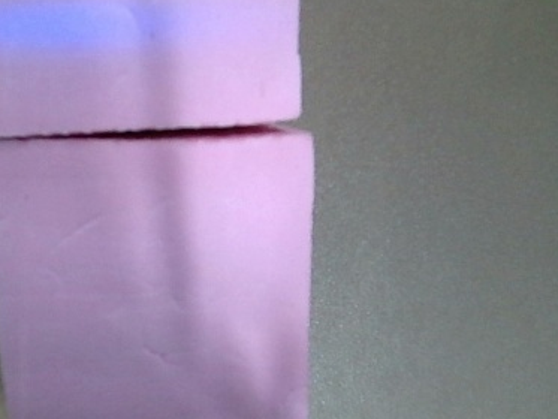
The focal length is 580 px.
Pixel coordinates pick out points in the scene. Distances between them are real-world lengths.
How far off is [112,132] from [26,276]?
29 millimetres

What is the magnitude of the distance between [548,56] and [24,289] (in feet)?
0.500

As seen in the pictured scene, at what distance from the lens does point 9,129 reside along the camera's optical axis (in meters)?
0.093

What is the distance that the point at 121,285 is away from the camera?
0.100 meters

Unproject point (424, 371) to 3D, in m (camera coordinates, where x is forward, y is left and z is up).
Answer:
(0.188, -0.046, -0.052)

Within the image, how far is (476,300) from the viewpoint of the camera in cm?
18.6

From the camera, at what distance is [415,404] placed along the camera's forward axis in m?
0.190

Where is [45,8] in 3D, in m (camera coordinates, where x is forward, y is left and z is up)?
(0.091, 0.037, 0.032)

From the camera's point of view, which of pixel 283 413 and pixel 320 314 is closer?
pixel 283 413

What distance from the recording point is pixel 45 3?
91 mm

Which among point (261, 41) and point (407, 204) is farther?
point (407, 204)

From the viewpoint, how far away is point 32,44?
0.300 ft

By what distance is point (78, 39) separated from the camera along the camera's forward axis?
93 millimetres

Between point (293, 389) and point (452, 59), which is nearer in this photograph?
point (293, 389)

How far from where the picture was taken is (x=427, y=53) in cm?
16.7

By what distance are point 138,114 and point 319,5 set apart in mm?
80

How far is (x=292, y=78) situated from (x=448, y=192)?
9.1 cm

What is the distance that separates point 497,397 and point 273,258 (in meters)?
0.128

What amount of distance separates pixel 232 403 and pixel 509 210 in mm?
114

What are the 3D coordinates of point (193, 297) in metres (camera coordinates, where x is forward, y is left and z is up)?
(0.103, 0.015, -0.016)

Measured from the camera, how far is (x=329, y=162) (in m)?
0.168
